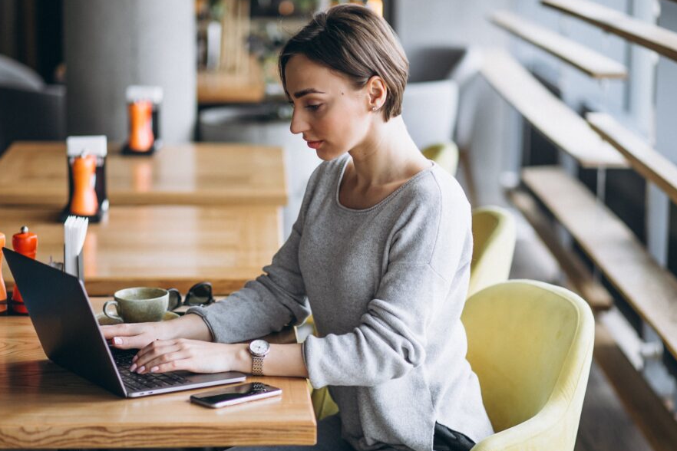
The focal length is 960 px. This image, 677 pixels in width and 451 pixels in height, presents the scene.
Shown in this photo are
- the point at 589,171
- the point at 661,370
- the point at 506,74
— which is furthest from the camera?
the point at 506,74

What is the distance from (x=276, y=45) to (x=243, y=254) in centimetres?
330

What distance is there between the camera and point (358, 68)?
5.68ft

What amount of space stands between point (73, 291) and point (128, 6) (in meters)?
2.93

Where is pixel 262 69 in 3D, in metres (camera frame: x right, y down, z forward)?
(-0.51, -1.04, 6.37)

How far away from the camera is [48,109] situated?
5.71 meters

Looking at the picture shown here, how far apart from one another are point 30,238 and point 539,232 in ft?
9.56

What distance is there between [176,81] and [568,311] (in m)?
2.83

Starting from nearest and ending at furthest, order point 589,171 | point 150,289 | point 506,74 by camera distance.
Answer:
point 150,289
point 589,171
point 506,74

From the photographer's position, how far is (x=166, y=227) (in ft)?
9.09

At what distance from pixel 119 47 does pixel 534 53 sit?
2.82 m

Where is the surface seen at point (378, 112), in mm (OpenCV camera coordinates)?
(76, -212, 1801)

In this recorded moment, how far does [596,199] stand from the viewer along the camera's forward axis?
13.9 feet

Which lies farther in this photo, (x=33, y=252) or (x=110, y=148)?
(x=110, y=148)

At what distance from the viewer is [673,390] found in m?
3.42

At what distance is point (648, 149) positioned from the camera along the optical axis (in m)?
2.72

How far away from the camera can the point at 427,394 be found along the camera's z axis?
1.76 meters

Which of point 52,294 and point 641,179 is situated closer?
point 52,294

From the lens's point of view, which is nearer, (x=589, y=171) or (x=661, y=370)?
(x=661, y=370)

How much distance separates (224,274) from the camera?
234 centimetres

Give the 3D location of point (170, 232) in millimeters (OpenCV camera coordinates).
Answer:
(-477, 21, 2710)

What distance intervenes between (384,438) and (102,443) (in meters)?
0.54

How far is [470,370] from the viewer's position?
190 centimetres
